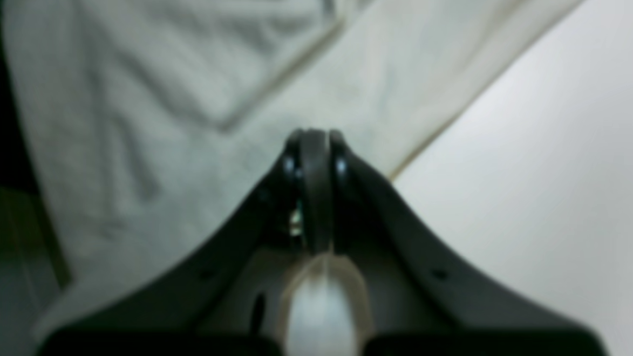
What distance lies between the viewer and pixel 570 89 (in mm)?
115

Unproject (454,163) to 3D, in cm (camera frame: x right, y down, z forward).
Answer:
(5.9, -0.6, 12.4)

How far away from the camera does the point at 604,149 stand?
0.355 ft

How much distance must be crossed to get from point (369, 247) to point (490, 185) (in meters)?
0.070

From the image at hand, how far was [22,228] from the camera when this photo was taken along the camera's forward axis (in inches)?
50.91

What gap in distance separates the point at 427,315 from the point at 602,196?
103 mm

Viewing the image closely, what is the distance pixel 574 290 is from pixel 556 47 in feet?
0.318

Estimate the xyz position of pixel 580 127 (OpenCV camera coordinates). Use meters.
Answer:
(0.104, -0.020, 0.112)

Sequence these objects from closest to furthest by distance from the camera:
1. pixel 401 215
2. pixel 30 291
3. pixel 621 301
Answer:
pixel 401 215 < pixel 621 301 < pixel 30 291

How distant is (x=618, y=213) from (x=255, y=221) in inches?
5.02

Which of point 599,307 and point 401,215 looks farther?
point 599,307

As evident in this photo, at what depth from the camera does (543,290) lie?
0.350 ft

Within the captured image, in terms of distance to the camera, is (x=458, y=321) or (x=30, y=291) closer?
(x=458, y=321)

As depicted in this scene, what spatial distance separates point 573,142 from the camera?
4.43 inches

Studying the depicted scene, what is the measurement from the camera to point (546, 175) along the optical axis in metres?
0.112

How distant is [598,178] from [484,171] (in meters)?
0.039

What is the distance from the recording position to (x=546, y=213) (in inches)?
4.33

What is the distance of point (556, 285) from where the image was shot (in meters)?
0.106

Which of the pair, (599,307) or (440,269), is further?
(599,307)

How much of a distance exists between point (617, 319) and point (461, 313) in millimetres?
100

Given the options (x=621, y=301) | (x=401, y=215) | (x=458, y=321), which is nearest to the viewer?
(x=458, y=321)

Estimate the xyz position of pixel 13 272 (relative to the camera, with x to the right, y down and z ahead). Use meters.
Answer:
(-1.190, 0.372, 1.182)

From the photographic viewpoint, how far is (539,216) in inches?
4.35
